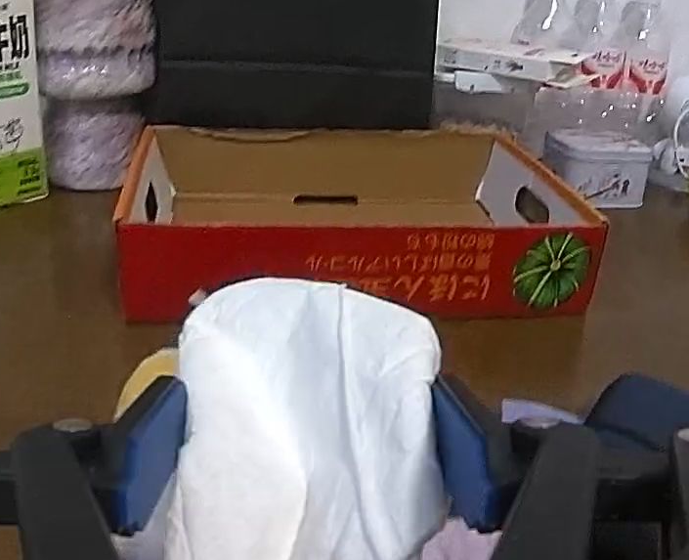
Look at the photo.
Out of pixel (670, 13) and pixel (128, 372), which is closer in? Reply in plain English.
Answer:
Between pixel (128, 372) and pixel (670, 13), the nearer to the camera turns out to be pixel (128, 372).
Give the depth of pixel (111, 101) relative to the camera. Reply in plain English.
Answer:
Looking through the camera, pixel (111, 101) is about 632 mm away.
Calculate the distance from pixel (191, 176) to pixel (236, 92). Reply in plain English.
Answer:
A straight line from pixel (191, 176) to pixel (236, 92) would be 88 mm long.
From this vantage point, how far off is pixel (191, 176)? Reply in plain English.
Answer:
The depth of pixel (191, 176) is 644 mm.
